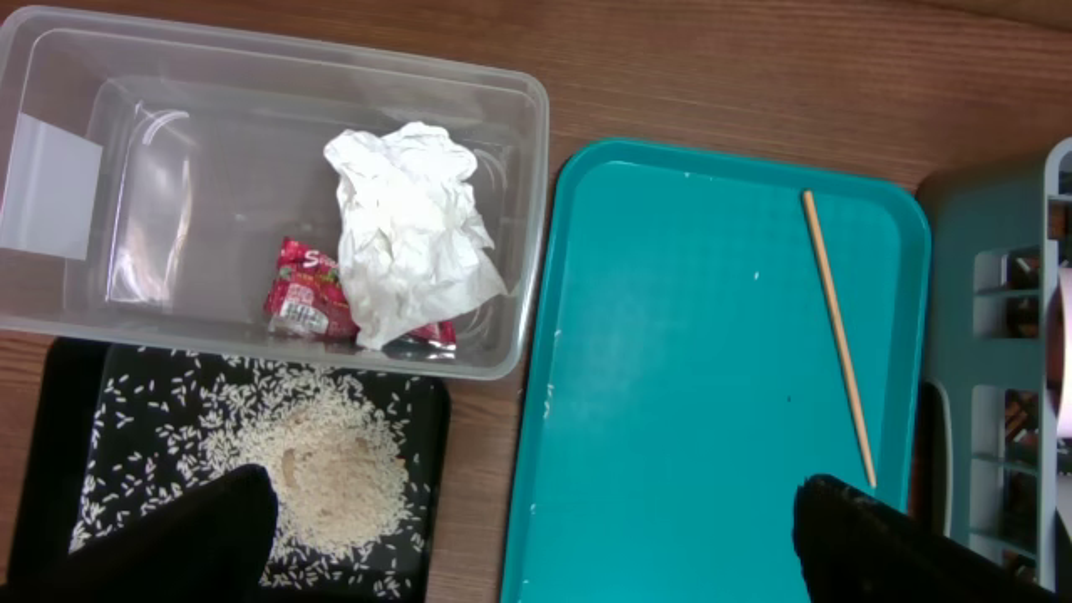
**Question:** Is the white tissue near (419, 277) too wide to fit between the fingers when they open to 2 inches?
**Answer:** Yep

**Question:** Please say which way the red wrapper near (307, 309) must be moved horizontally for it to be centred in this photo.
**Answer:** Right

